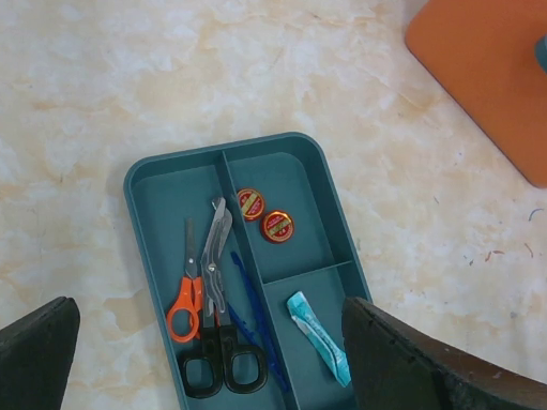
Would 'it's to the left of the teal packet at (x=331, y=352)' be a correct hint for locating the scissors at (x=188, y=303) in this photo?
Yes.
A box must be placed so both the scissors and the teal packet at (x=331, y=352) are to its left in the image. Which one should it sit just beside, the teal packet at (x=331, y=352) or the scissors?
The teal packet.
